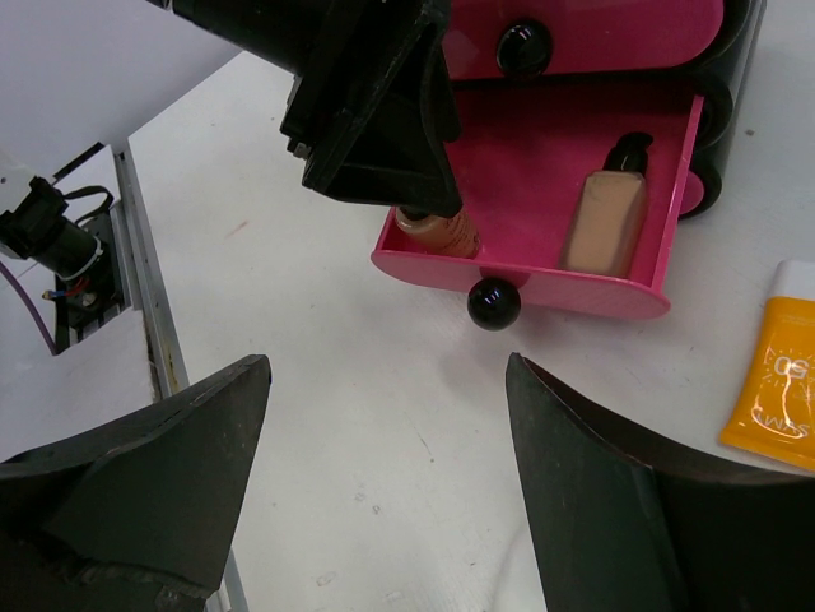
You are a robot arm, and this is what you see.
1. How wide is the round black knob @ [493, 300] from the gripper's point of view?
approx. 1.1 in
